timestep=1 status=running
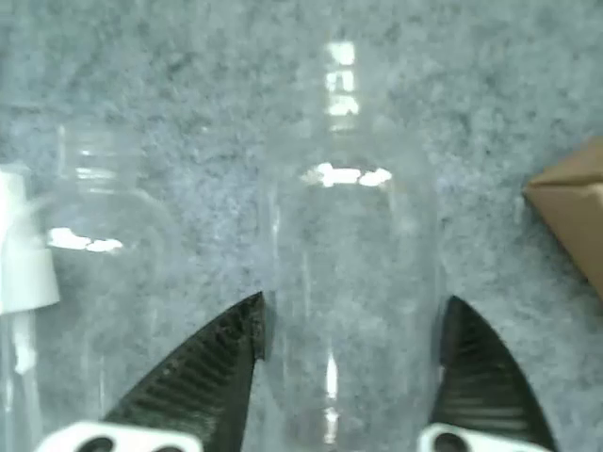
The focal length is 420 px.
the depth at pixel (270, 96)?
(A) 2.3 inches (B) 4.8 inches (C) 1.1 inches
B
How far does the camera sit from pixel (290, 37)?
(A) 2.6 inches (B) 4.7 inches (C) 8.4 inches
B
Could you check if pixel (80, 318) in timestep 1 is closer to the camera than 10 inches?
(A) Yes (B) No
A
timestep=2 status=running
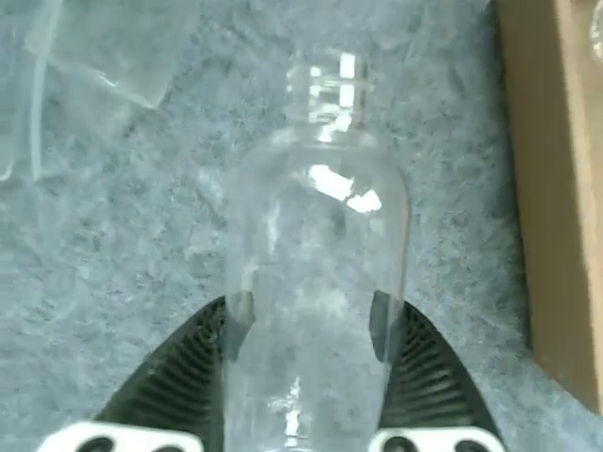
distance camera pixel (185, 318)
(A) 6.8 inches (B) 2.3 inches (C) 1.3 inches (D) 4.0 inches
A
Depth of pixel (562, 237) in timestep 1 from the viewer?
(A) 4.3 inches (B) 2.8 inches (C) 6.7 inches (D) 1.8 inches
A
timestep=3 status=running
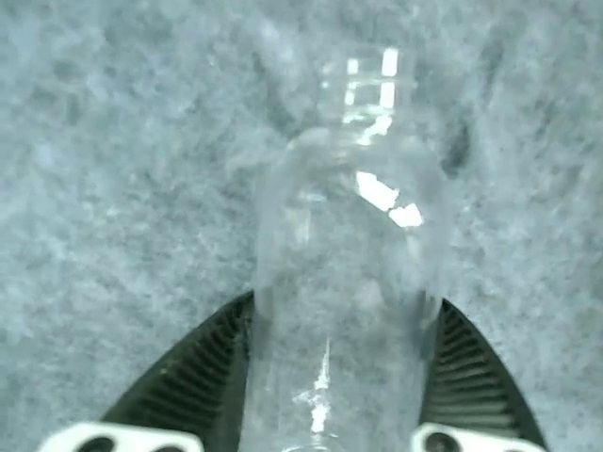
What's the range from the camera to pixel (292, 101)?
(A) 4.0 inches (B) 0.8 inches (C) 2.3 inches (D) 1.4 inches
A
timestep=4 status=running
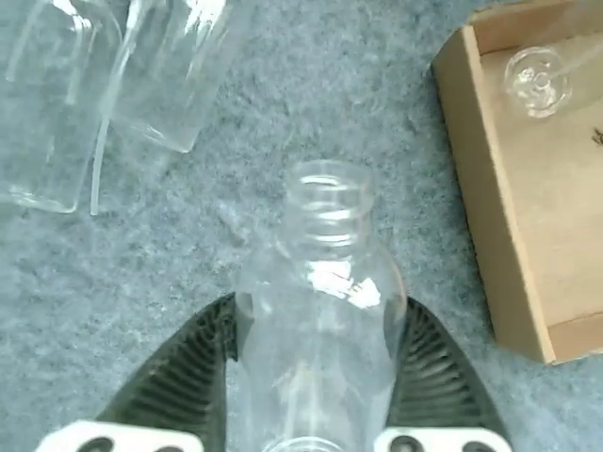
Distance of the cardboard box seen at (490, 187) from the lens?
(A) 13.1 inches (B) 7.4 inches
B
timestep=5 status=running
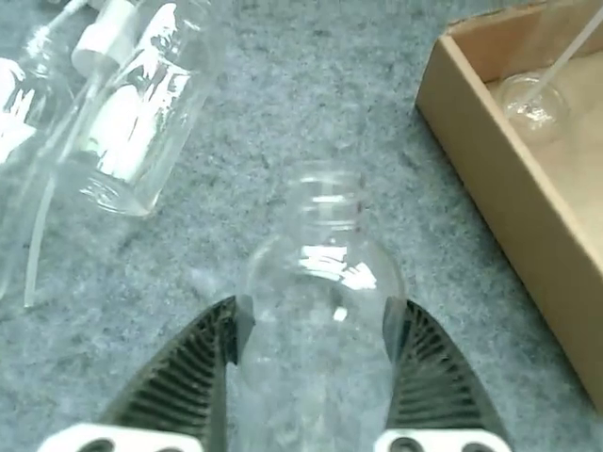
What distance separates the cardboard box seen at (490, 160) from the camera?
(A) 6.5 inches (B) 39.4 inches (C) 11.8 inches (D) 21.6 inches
A
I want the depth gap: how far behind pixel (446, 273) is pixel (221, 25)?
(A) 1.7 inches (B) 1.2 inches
A
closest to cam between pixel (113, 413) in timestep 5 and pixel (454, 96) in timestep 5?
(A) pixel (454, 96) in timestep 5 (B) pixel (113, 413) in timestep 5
B
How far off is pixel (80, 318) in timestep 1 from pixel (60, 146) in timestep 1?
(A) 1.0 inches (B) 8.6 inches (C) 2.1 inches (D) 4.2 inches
C
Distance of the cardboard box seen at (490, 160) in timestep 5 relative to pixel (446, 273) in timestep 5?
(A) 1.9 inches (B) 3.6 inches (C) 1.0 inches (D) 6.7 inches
A
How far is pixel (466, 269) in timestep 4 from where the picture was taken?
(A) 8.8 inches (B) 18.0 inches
A
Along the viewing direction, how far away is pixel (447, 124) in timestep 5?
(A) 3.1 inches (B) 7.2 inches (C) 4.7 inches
B
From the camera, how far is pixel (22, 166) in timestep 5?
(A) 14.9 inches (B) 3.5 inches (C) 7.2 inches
C
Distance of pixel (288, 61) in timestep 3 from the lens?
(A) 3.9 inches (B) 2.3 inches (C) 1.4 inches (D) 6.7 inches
A
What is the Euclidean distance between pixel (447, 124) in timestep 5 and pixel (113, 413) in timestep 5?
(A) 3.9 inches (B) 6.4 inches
B
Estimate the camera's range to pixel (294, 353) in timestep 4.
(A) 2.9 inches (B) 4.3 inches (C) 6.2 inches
B
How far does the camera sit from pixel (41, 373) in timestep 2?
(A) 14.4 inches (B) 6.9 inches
B
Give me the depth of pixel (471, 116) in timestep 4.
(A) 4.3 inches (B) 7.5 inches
B
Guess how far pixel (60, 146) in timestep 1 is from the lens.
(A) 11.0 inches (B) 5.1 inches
B
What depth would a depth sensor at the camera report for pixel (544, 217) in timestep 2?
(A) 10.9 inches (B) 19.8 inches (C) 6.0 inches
C
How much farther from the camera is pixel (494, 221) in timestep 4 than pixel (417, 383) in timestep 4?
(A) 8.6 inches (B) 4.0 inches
B
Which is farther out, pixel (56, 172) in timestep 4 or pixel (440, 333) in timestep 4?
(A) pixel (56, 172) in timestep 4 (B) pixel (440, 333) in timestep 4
A
